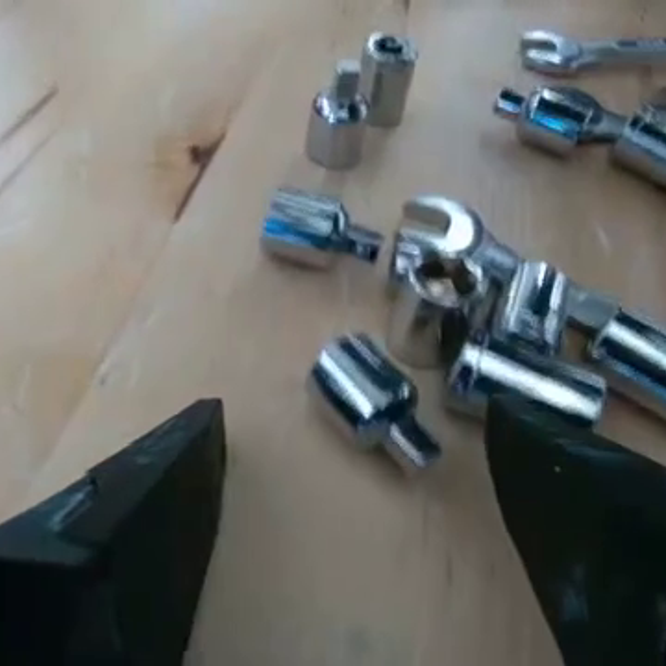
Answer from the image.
Prompt: Suppose you drive the end effector forward by 20 centimetres. Would you still come up short of the wrench located at 557,54?
Response: No.

Prompt: How big is the sideways gap from the hand to the wrench located at 557,54, and which way? A rough figure will do.
Response: About 8 centimetres right.

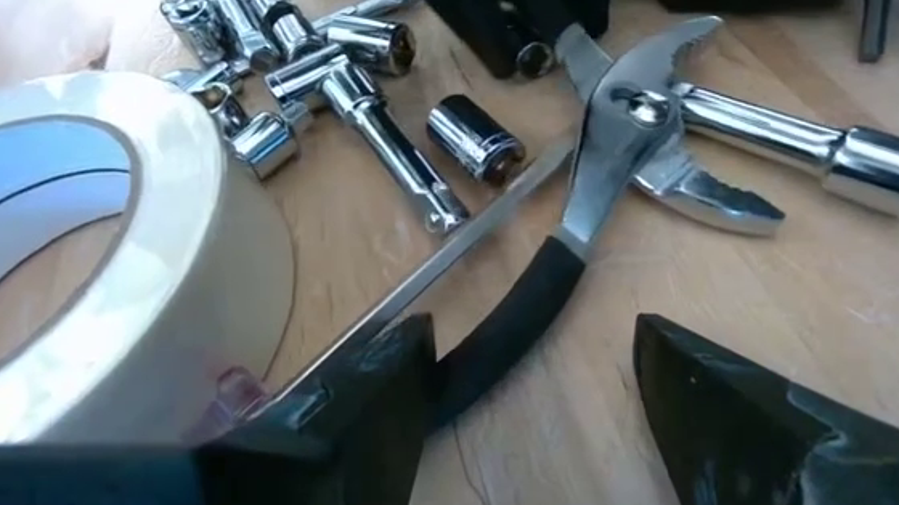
Prompt: How big is the sideways gap from the hand to the tape roll located at 122,374, and which way? A rough figure will do.
Response: About 7 centimetres left.

